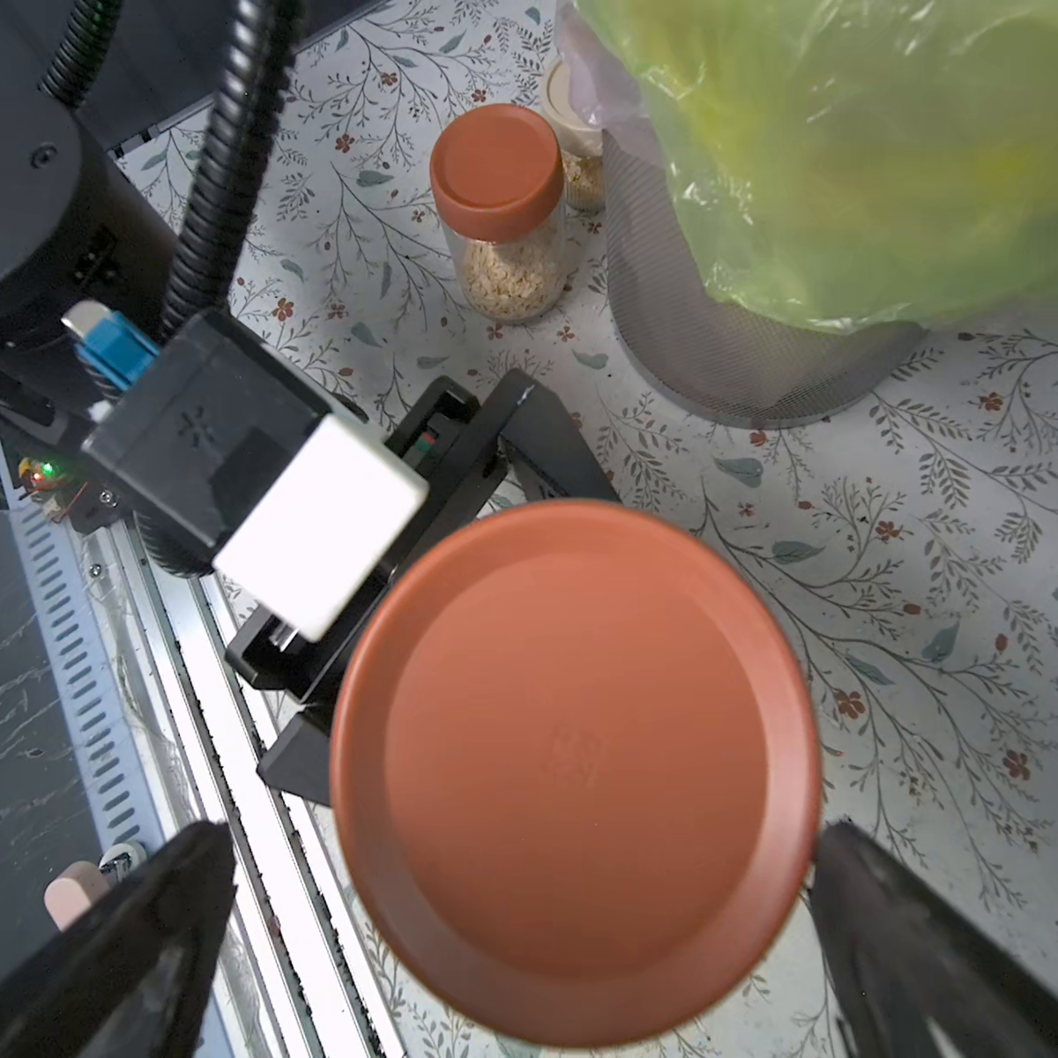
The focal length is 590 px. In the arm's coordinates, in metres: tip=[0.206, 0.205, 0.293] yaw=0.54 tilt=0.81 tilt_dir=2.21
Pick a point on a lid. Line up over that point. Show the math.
Lid: at (576, 770)
Going straight down, the gripper lands at: (531, 855)
Error right in the picture: about 0.008 m
Error up in the picture: about 0.013 m
Picture right, in the arm's axes = (cos(yaw), sin(yaw)) = (cos(0.54), sin(0.54)) = (0.858, 0.514)
Picture up, in the arm's axes = (-sin(yaw), cos(yaw)) = (-0.514, 0.858)
Move = error right * picture right + error up * picture up = 0.008 * (0.858, 0.514) + 0.013 * (-0.514, 0.858) = (0.000, 0.015) m
Goal = tip + move = (0.206, 0.205) + (0.000, 0.015) = (0.206, 0.220) m
Distance to move = sqrt(0.000^2 + 0.015^2) = 0.015 m
Lined up to begin with (within 0.02 m)? 0.015 < 0.02, so yes
